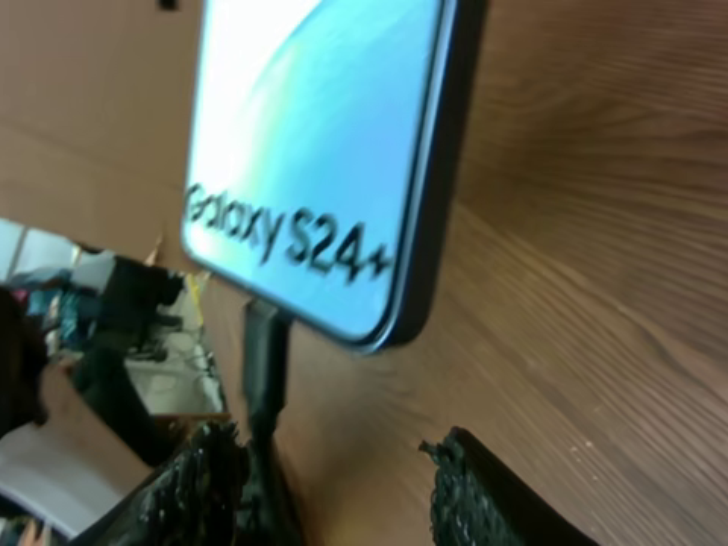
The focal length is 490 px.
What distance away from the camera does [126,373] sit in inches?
76.28

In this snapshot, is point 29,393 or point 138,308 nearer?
point 29,393

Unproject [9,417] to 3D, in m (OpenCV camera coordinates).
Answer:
(-0.189, 0.077, 0.254)

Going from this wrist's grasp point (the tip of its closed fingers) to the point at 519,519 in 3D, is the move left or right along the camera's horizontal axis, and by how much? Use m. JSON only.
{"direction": "right", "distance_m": 0.023}

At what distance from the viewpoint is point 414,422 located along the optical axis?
43.1 cm

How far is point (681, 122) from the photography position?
1.065 ft

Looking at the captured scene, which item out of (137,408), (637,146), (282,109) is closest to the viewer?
(282,109)

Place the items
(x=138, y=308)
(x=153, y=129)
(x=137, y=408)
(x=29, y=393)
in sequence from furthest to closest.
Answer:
1. (x=138, y=308)
2. (x=137, y=408)
3. (x=153, y=129)
4. (x=29, y=393)

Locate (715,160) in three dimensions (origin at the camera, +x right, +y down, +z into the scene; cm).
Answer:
(21.2, -6.8, 30.3)

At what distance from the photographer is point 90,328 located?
3346 mm

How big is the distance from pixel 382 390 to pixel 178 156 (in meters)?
0.556

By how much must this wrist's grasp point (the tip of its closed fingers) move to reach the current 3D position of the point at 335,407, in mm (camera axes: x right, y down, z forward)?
(-26, 107, 424)

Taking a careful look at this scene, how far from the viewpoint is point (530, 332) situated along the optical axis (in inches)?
14.50

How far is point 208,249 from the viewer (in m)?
0.103

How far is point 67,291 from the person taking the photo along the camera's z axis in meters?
3.280

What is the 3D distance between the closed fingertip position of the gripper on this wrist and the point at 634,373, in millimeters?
271

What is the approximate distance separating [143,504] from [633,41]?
431mm

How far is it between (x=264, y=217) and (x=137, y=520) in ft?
0.165

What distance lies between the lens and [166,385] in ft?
10.968

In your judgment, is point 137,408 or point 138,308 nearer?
point 137,408

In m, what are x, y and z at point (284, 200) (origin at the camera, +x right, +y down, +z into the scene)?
(-0.014, -0.012, 0.083)

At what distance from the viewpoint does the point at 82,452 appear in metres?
0.308

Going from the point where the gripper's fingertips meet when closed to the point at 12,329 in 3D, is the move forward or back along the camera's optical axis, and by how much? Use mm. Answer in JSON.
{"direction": "forward", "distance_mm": 177}

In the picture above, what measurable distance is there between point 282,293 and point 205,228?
3.2 cm

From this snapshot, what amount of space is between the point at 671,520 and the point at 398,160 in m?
0.301

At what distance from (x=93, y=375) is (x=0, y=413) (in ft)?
5.770

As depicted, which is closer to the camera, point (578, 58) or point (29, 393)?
point (29, 393)
